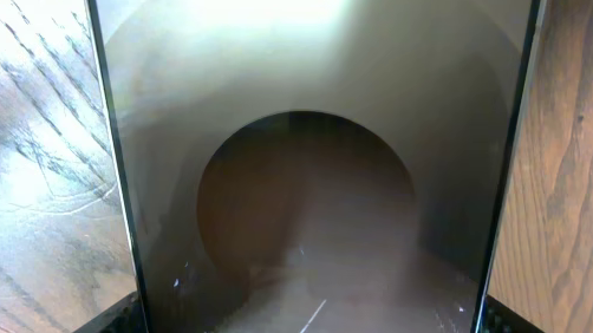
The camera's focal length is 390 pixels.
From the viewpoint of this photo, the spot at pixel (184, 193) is 78 millimeters away.
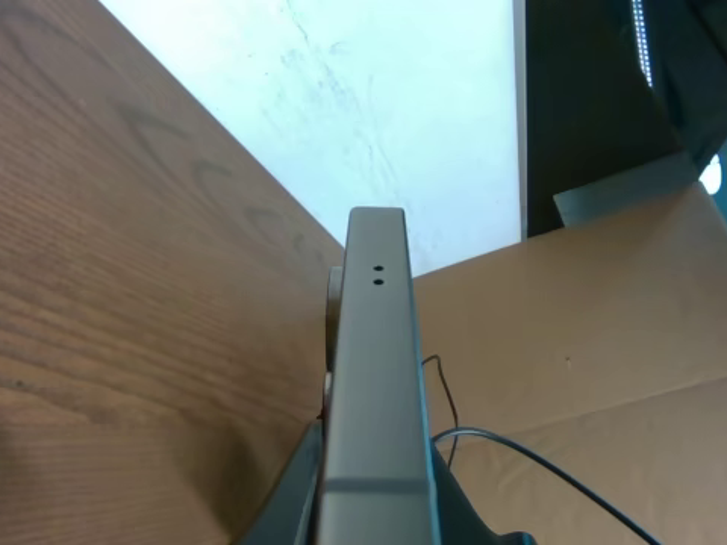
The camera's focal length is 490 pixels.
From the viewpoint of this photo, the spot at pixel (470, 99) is 648 millimeters away.
